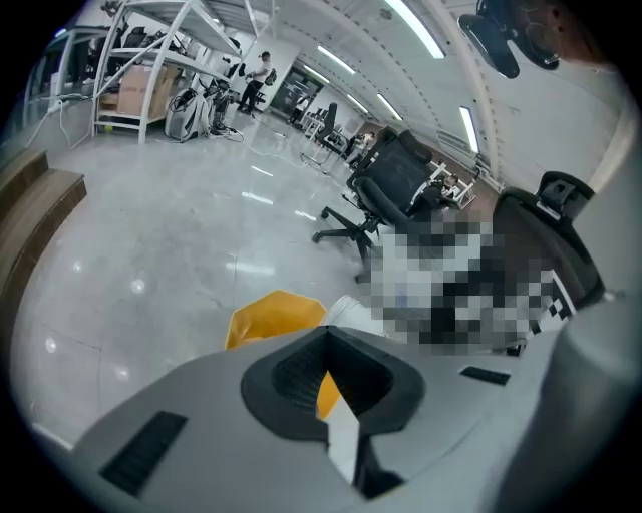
Q1. distance camera the bin seen at (x=268, y=315)
Give it in centimetres. Leave out the unit.
A1. 32.8

Q2. Estimate the camera's range to point (x=309, y=111). Give it in centimetres. Leave out the unit.
A2. 532.8

Q3. How far from the camera would you say point (x=349, y=209) is? Give it in centimetres. Leave out the unit.
A3. 179.7

Q4. How far away from the viewer does point (x=260, y=326) sit? Give it in centimetres. Leave out the unit.
A4. 36.6

Q5. Depth estimate for point (x=245, y=192), please. Give it in centimetres. Leave out the unit.
A5. 87.2

